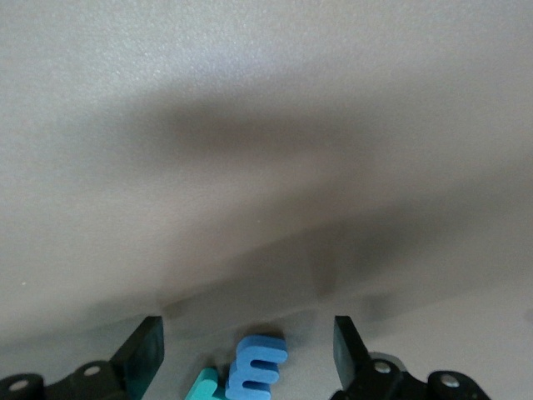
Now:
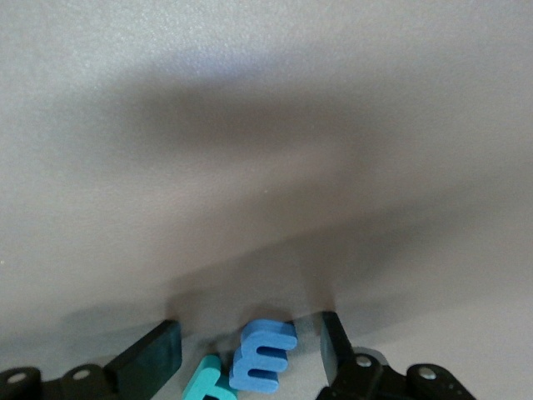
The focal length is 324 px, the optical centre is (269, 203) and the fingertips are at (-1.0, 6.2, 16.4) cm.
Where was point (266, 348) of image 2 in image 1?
[259, 361]
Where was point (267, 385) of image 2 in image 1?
[260, 396]
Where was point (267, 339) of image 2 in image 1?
[260, 353]
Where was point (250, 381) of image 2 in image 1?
[244, 392]
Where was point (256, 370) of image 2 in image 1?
[249, 382]
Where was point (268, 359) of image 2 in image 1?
[261, 372]
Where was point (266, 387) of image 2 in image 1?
[260, 398]
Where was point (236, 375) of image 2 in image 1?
[232, 386]
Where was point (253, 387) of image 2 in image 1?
[247, 397]
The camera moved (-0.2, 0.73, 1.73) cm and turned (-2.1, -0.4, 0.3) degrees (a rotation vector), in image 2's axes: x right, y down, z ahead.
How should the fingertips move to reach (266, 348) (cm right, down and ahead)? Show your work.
Match in image 1: (259, 361)
Lens distortion: small
Corrected for the turn = (259, 361) rotated by (2.1, 0.4, -0.3) degrees = (262, 347)
Disparity in x = 262 − 266 = -4 px, too small to triangulate
Estimated depth ≈ 14.8 cm
Right of the camera = (x − centre x) × depth ÷ focal length = (266 − 269) × 14.8 ÷ 324 = -0.1 cm
Down from the camera = (y − centre y) × depth ÷ focal length = (348 − 203) × 14.8 ÷ 324 = 6.6 cm
From the fingertips = (right, down, depth) − fingertips = (-0.1, 6.6, 14.8) − (-1.0, 6.2, 16.4) = (0.9, 0.4, -1.6) cm
Between the fingers? yes
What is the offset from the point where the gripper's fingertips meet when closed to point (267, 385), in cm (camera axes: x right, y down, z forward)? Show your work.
Match in image 1: (260, 396)
Lens distortion: small
Corrected for the turn = (260, 396) rotated by (2.1, 0.4, -0.3) degrees = (263, 380)
Disparity in y = 380 − 385 = -5 px, too small to triangulate
Estimated depth ≈ 15.1 cm
Right of the camera = (x − centre x) × depth ÷ focal length = (267 − 269) × 15.1 ÷ 324 = -0.1 cm
Down from the camera = (y − centre y) × depth ÷ focal length = (385 − 203) × 15.1 ÷ 324 = 8.5 cm
From the fingertips = (right, down, depth) − fingertips = (-0.1, 8.5, 15.1) − (-1.0, 6.2, 16.4) = (0.9, 2.3, -1.3) cm
Between the fingers? no
